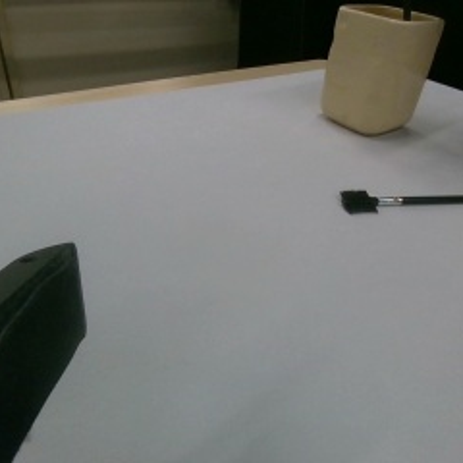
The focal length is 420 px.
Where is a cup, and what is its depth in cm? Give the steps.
Position in the image: (384, 45)
Opposite edges: (329, 59), (423, 80)
Size in pixels = sqrt((423 - 329)^2 + (80 - 59)^2) = 96 px
True size: about 9.5 cm
Distance = focal length * true size / size in pixels = 420 * 9.5 / 96 = 41.6 cm
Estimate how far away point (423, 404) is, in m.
0.19
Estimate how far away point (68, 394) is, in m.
0.17
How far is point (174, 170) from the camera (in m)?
0.34
